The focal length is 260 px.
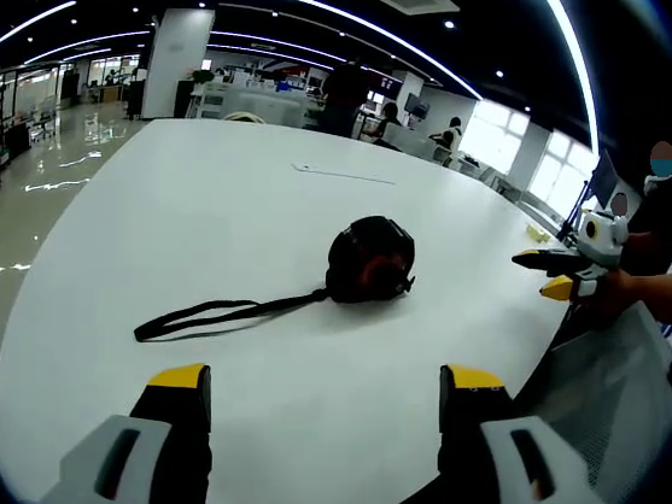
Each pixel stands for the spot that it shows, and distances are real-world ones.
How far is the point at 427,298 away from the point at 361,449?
0.686ft

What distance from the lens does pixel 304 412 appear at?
15.2 centimetres

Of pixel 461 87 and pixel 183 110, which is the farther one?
pixel 461 87

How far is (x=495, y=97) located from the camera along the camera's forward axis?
14.828ft

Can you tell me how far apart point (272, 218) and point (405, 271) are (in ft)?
0.657

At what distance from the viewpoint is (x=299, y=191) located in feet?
1.500

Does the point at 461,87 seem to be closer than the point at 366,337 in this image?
No

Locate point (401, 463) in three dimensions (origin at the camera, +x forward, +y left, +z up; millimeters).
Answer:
(130, -47, -152)

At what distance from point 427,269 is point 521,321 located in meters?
0.192

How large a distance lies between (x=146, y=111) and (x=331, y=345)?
212.42 inches

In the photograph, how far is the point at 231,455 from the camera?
0.109 m

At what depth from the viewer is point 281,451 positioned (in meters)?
0.123

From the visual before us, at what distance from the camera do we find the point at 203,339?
0.172 meters

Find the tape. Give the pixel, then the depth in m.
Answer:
[372,262], 0.226 m

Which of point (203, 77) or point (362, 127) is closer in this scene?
point (203, 77)

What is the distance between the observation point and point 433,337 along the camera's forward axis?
0.250m

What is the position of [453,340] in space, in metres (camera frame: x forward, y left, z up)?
(0.252, -0.132, -0.100)

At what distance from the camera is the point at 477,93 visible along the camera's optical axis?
473.8 centimetres
